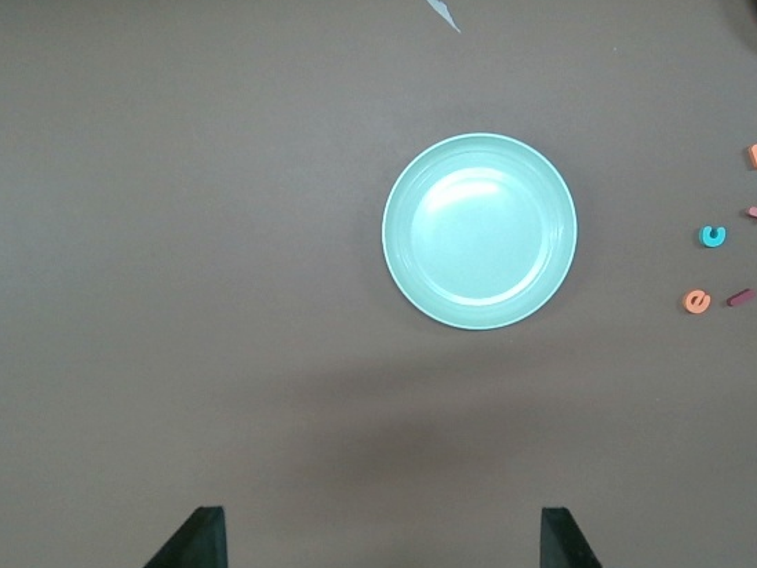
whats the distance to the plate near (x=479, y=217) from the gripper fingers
17.1 in.
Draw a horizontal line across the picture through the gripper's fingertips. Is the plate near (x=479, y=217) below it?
No.
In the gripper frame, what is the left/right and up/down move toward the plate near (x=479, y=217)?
Right: 2.9 in, up: 5.1 in.
